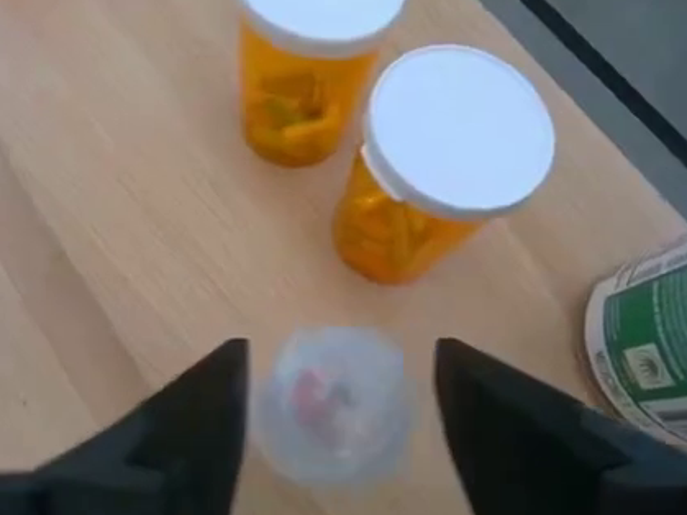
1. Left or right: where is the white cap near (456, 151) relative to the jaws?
right
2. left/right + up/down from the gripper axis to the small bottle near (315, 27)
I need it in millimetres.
left: 6, up: 68
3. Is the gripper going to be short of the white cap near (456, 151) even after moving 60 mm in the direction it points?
No
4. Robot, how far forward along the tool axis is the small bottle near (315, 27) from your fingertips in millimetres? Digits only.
39
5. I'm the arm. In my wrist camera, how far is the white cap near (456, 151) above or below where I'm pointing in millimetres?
up: 41
